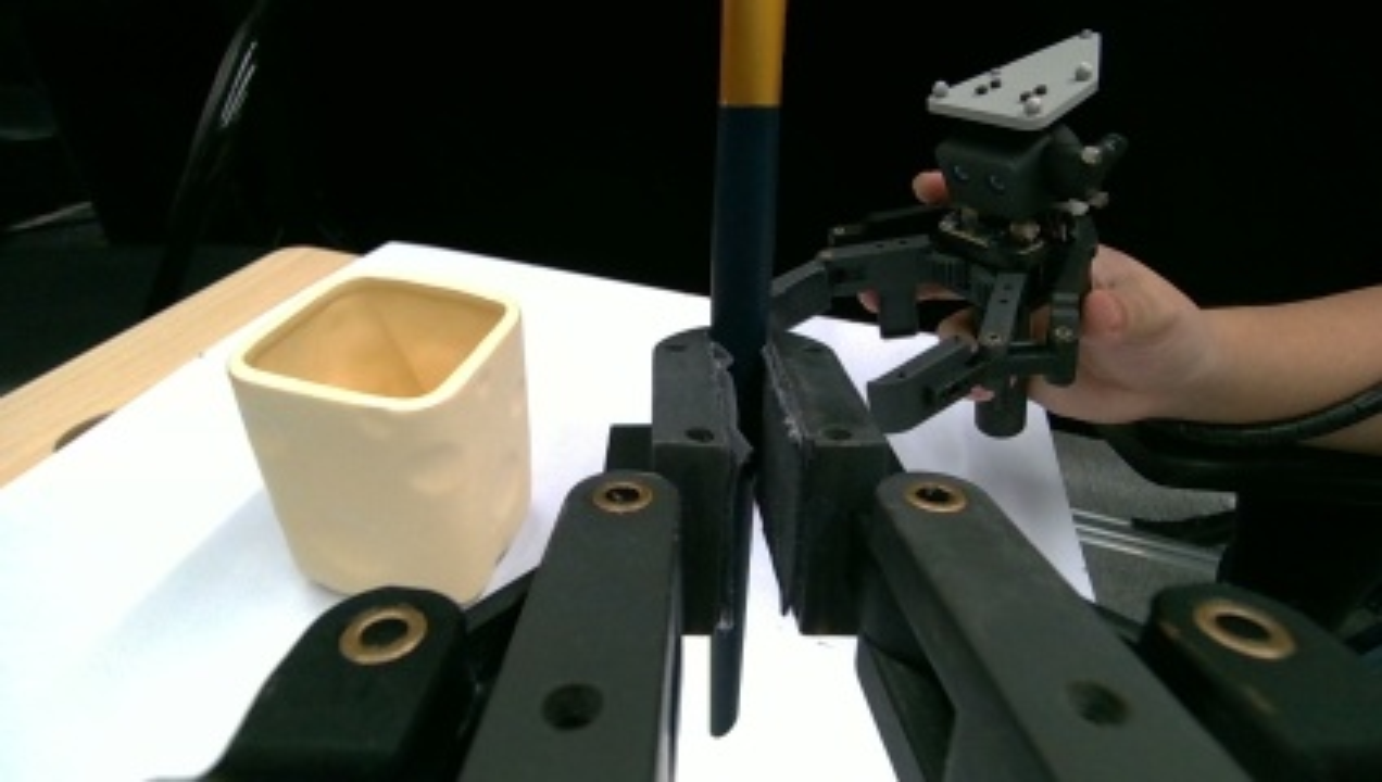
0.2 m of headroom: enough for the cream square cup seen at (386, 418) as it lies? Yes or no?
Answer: yes
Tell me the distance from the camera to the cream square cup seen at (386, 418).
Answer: Approximately 0.220 m.
